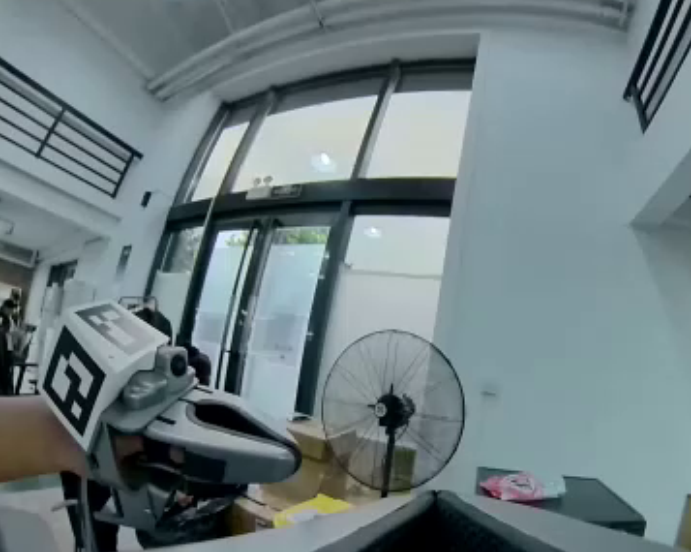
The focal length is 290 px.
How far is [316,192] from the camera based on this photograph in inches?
110.67

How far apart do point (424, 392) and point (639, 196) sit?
1.818m

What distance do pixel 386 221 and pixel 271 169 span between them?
155.3cm

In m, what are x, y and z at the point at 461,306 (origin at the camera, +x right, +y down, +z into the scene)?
(0.674, 0.166, 1.634)

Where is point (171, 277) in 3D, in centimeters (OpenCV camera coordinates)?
(-210.8, -5.3, 358.9)

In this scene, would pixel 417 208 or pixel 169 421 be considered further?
pixel 417 208

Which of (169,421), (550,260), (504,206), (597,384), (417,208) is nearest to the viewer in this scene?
(169,421)

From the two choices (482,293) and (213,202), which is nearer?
(482,293)

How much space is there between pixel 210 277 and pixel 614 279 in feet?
11.673

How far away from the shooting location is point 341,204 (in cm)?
267.1

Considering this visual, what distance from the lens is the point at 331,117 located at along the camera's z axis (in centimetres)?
324.0

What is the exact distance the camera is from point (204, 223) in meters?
3.484

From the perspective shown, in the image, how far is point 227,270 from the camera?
3110 millimetres

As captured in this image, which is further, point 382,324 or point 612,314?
point 382,324

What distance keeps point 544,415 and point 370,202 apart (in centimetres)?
209.1

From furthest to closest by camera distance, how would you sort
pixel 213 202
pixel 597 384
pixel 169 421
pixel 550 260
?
1. pixel 213 202
2. pixel 550 260
3. pixel 597 384
4. pixel 169 421

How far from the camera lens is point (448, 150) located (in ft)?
7.995

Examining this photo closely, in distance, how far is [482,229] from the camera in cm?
174.9

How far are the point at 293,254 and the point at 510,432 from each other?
89.89 inches

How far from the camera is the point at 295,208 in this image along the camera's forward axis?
2.915m

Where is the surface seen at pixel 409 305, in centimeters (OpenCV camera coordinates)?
(45.8, 20.4, 212.0)

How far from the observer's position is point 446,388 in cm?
150.6

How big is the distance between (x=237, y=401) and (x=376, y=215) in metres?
2.432
